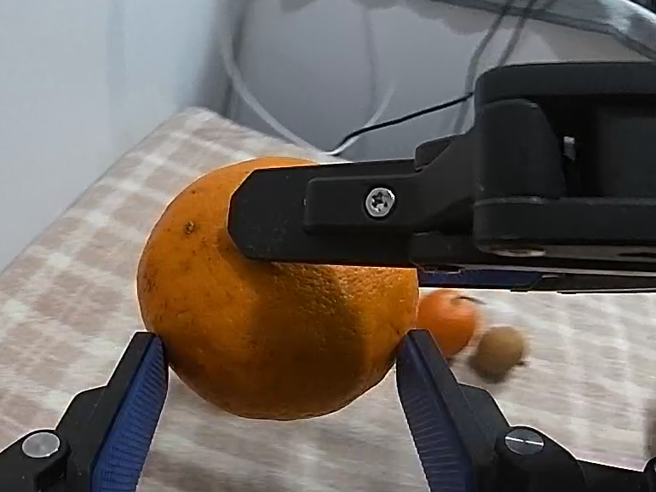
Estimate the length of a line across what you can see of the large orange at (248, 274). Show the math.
Physical size ≈ 6.5 cm
Endpoints: (174, 198), (362, 392)
Size in the image = √((362 - 174)² + (392 - 198)²) = 270 px
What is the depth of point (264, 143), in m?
0.402
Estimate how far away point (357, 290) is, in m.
0.113
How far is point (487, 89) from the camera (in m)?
0.055
